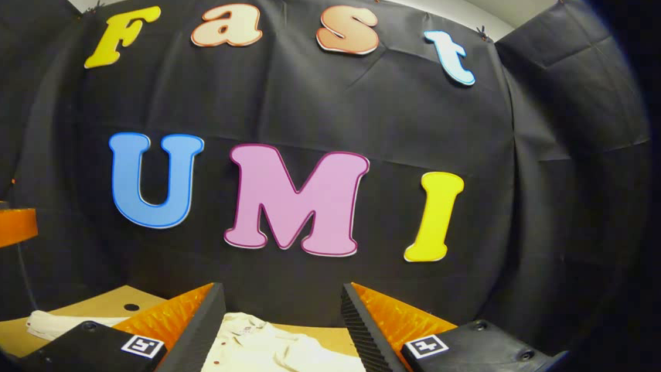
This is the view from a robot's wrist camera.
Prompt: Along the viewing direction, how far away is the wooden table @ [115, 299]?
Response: I'd estimate 19.2in.

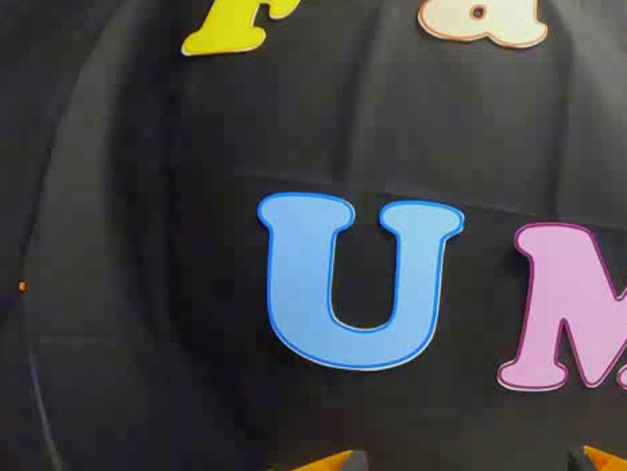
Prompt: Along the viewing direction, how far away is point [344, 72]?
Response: I'd estimate 27.6in.

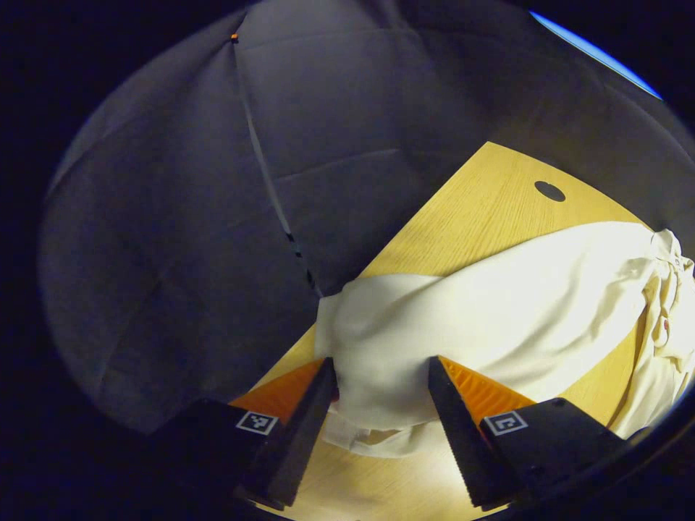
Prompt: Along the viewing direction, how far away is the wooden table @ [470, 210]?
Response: I'd estimate 9.1in.

